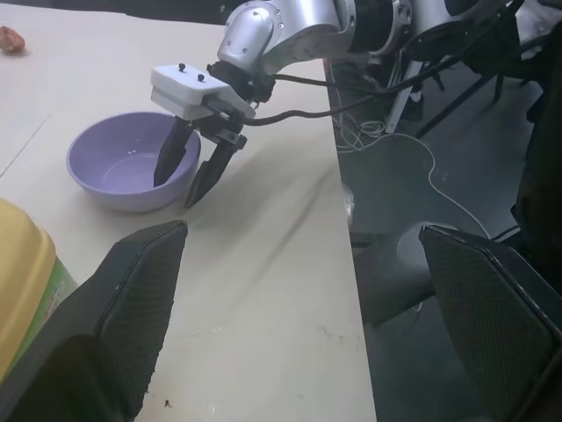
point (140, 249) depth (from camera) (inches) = 2.9
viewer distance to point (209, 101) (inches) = 11.4
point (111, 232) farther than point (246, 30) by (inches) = 2.7
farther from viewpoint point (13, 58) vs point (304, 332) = point (13, 58)
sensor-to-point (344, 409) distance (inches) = 10.8
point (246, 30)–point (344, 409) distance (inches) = 12.9
